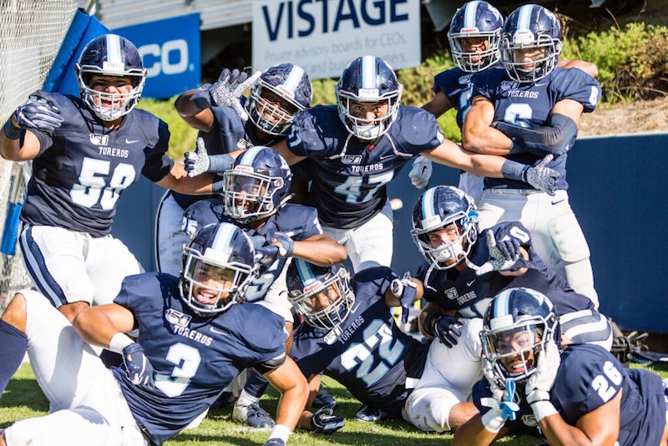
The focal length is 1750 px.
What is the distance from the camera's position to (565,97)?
10.4 m

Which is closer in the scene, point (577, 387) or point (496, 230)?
point (577, 387)

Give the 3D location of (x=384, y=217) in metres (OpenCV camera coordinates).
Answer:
(0.31, -0.03, 10.69)

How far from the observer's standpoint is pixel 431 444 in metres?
8.40

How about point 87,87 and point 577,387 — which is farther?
point 87,87

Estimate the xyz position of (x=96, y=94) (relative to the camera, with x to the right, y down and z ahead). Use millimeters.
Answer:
(-1253, -676, 9234)

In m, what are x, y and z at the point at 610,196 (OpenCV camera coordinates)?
(2.16, -0.20, 13.65)

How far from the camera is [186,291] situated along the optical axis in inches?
283

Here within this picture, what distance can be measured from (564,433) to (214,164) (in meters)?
3.54

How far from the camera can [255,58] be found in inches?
1015

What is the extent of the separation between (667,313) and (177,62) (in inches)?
642

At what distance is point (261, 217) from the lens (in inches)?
358

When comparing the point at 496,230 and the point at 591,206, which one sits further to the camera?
the point at 591,206

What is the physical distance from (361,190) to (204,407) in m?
2.82

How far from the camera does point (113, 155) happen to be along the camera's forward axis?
9.58 m

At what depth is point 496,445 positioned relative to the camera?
834cm

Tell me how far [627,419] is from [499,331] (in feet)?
1.99

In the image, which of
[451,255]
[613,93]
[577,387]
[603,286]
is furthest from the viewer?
[613,93]

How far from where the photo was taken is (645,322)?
1308 cm

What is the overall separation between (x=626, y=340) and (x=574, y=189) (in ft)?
9.24

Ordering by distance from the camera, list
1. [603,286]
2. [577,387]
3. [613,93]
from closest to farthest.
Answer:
[577,387] → [603,286] → [613,93]

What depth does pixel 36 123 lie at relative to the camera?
8258 mm

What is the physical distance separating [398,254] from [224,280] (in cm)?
916
